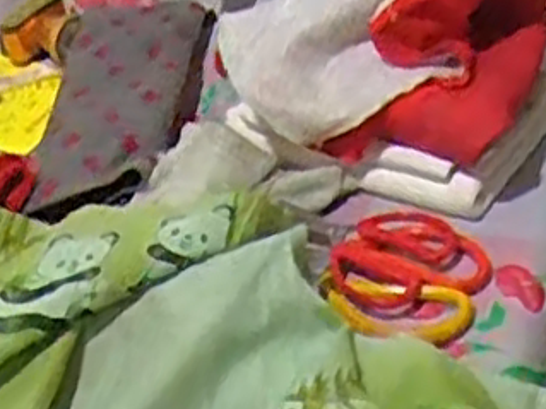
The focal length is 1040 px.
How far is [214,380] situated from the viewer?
64.2 cm

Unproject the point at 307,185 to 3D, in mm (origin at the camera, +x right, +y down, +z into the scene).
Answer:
(27, -15, 809)

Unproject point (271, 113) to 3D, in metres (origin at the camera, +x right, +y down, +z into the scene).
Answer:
(-0.001, -0.068, 0.777)

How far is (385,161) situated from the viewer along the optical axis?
2.553 ft

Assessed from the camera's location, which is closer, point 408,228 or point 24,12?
point 408,228

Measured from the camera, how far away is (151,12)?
3.229 ft

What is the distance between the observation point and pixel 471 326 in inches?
26.98

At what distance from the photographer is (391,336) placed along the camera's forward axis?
66.5 cm

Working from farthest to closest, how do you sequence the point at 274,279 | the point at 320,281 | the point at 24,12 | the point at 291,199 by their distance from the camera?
the point at 24,12 > the point at 291,199 > the point at 320,281 > the point at 274,279

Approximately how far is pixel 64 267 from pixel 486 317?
27.7 centimetres

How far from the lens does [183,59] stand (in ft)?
3.177

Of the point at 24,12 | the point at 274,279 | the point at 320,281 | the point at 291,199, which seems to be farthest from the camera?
the point at 24,12

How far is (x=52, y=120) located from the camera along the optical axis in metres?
0.955

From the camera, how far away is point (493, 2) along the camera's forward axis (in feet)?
2.686

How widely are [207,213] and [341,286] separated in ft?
0.375

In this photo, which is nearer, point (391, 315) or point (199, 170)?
point (391, 315)

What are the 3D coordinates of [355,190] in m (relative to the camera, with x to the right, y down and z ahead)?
(0.064, -0.011, 0.807)

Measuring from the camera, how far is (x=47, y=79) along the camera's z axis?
100.8 centimetres

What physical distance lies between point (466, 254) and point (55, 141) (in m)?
0.377

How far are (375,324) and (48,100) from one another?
0.436m

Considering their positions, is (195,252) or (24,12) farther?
(24,12)

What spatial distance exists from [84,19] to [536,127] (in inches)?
17.79

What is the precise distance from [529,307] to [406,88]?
0.604 ft
